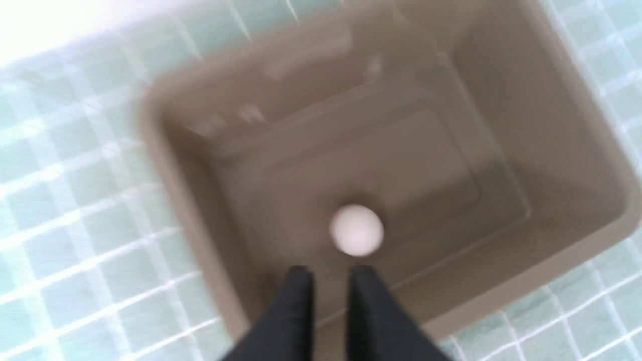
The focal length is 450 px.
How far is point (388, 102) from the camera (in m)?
0.400
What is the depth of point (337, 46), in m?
0.315
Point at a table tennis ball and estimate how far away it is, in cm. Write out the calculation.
Pixel: (355, 223)
Opposite edges: (330, 230), (383, 230)
Size in pixels = 383 - 330 = 53 px
Actual size ~ 4.3 cm
Distance from the camera = focal length * actual size / size in pixels = 450 * 4.3 / 53 = 36.5 cm
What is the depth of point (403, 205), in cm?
38.5
